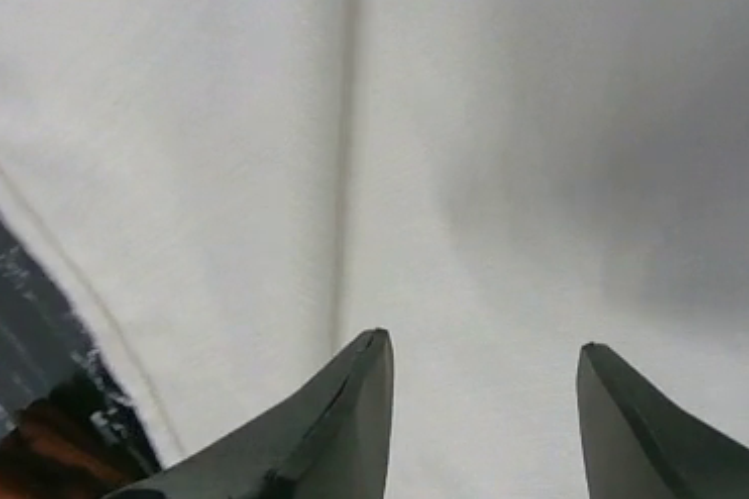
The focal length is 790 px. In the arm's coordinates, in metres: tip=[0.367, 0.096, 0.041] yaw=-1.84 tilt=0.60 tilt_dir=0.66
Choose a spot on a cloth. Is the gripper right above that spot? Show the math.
Cloth: at (503, 61)
Where the gripper would land: (540, 284)
Offset right in the picture ≈ -0.008 m
Offset up in the picture ≈ 0.049 m
Picture right, in the arm's axes = (cos(yaw), sin(yaw)) = (cos(-1.84), sin(-1.84)) = (-0.266, -0.964)
Picture up, in the arm's axes = (-sin(yaw), cos(yaw)) = (0.964, -0.266)
Move = offset right × picture right + offset up × picture up = -0.008 × (-0.266, -0.964) + 0.049 × (0.964, -0.266) = (0.049, -0.005) m
Target = tip + move = (0.367, 0.096) + (0.049, -0.005) = (0.416, 0.091) m
Length of the move = √(0.049² + (-0.005)²) = 0.049 m
Lined up (within 0.02 m)? 0.049 ≥ 0.02, so no
